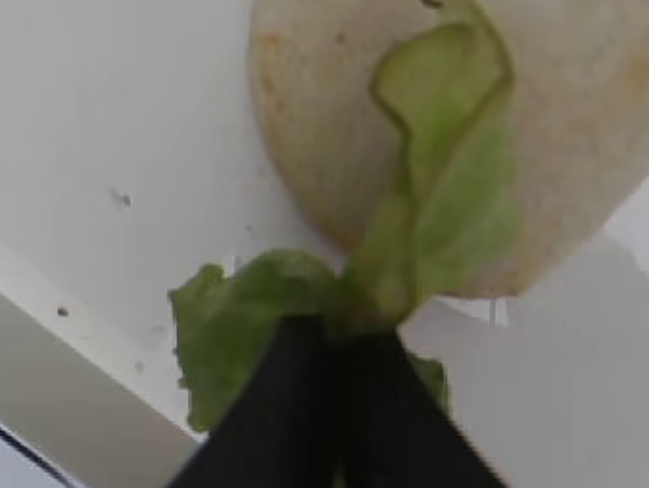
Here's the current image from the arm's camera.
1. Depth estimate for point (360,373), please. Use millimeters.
103
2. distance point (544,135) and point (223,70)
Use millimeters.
67
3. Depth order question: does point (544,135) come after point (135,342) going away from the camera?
no
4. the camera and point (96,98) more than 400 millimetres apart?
no
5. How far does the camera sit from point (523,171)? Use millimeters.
180
